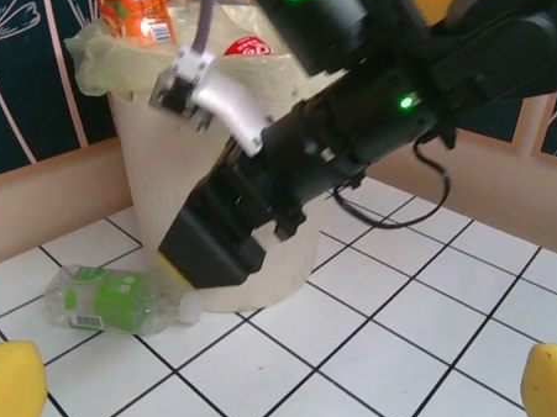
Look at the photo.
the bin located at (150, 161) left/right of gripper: left
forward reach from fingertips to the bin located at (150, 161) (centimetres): 36.8
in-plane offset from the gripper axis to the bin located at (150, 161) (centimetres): left by 12.7; down by 11.4
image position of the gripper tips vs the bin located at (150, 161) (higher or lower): lower
